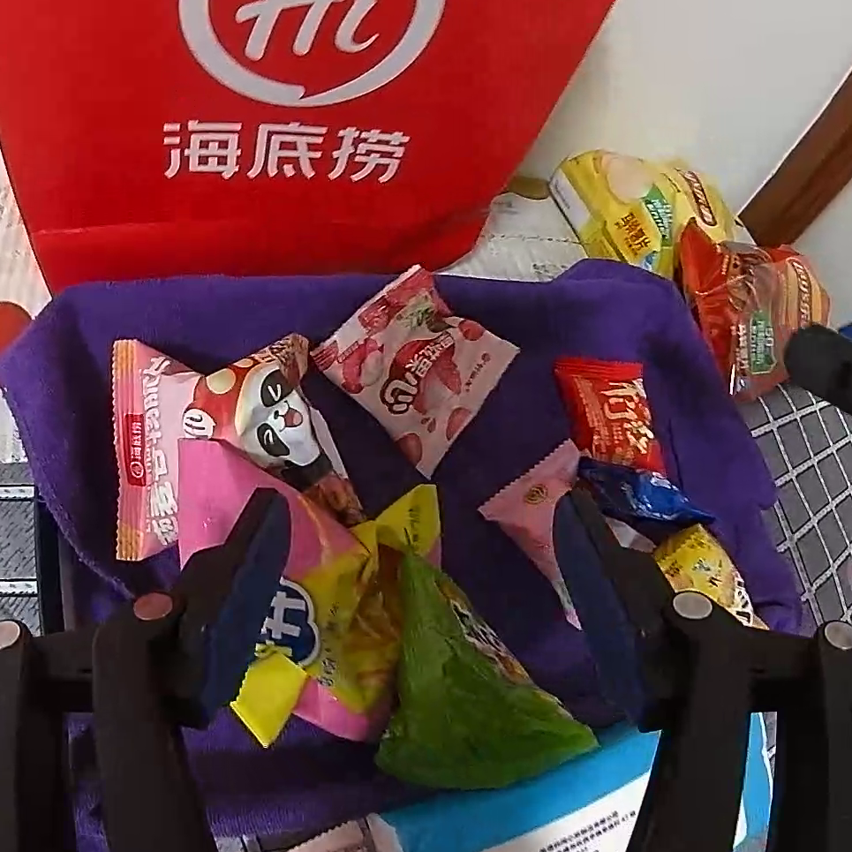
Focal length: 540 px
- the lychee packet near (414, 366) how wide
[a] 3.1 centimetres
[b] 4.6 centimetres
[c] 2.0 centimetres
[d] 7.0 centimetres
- d
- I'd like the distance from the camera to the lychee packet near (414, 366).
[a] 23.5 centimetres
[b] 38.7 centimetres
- a
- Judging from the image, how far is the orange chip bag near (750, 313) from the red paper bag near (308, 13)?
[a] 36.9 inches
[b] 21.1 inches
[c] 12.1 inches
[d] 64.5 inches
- c
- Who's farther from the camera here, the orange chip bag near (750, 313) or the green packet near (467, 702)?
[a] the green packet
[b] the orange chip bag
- b
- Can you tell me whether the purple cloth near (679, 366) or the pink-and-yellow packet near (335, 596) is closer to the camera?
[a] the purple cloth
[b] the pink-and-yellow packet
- b
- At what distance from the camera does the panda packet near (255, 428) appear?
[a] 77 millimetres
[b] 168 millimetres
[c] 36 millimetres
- b
